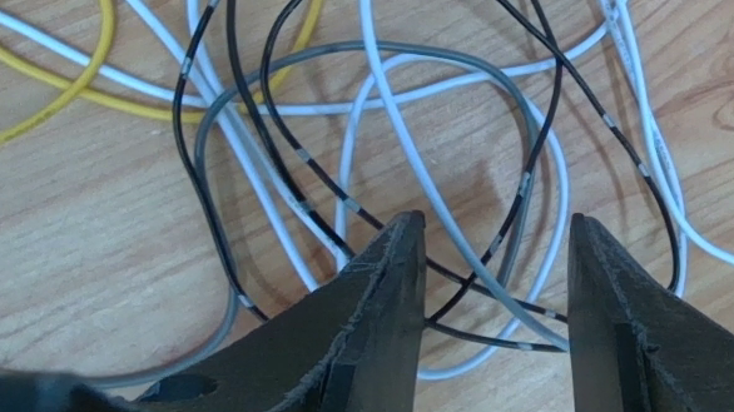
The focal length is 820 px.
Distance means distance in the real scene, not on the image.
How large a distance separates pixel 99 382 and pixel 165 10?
71 mm

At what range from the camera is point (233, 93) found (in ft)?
0.514

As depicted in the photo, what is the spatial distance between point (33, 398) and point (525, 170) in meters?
0.143

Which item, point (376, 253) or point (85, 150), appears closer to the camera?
point (376, 253)

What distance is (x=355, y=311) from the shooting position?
9.9 centimetres

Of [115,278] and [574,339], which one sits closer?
[574,339]

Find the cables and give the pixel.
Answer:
(372, 1)

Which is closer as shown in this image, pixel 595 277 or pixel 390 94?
pixel 595 277

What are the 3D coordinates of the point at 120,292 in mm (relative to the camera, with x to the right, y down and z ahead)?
(-45, 16, 165)

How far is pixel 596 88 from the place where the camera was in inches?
6.81

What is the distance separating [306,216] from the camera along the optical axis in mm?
167

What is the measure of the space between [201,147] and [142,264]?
2.6 centimetres

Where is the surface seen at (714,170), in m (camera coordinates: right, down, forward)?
(0.081, -0.008, 0.180)

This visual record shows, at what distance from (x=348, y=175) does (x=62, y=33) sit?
59 mm

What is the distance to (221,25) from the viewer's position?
6.33 inches

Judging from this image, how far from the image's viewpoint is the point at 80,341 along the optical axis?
0.166 metres

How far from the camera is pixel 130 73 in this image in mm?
160

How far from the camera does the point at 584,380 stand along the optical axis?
0.106 m
